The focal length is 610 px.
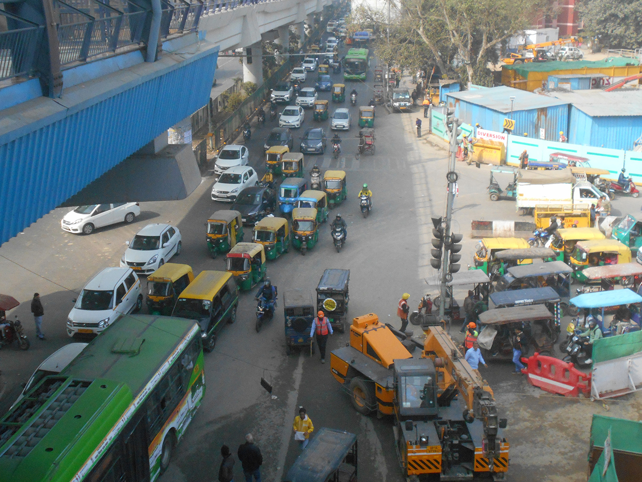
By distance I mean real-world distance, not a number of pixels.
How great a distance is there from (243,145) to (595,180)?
18598 mm

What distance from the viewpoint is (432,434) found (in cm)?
1075

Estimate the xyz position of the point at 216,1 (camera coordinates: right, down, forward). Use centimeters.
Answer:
(-466, -1069, 2736)

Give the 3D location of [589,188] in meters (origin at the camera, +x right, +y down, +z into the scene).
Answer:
(10.79, -2.12, 24.65)

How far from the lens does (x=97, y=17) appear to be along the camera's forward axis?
1323 centimetres

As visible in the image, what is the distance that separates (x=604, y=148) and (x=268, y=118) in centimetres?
2370

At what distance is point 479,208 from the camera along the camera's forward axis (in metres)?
26.8

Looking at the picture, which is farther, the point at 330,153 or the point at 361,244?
the point at 330,153

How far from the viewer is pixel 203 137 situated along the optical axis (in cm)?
3700

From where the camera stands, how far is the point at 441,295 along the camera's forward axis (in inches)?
641

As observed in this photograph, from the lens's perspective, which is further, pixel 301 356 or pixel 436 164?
pixel 436 164

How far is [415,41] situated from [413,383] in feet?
141

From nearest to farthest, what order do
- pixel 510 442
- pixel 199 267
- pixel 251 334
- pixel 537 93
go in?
pixel 510 442
pixel 251 334
pixel 199 267
pixel 537 93

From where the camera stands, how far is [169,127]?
18576 millimetres

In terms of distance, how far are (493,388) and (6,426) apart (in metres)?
10.0

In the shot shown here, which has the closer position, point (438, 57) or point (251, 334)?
point (251, 334)

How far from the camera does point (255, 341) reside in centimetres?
1664

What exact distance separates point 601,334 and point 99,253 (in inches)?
665

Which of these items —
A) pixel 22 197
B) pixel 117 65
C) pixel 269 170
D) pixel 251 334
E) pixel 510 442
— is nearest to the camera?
pixel 22 197

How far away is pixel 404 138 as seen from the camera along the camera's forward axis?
40.3 meters

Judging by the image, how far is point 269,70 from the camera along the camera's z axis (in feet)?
185

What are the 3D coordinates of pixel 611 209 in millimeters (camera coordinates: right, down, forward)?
(12234, -1330, 25849)

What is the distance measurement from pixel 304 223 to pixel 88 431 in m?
14.5
